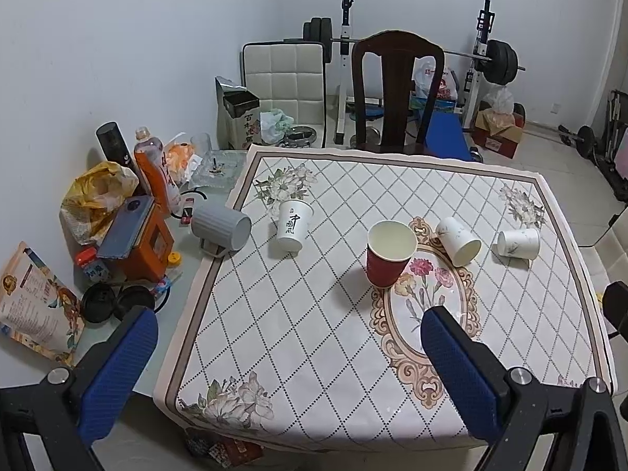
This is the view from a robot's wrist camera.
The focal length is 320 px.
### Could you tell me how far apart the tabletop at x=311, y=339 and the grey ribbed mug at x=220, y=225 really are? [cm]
28 centimeters

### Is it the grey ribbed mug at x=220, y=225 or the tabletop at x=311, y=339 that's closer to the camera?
The tabletop

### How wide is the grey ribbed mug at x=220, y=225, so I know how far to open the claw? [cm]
12 centimeters

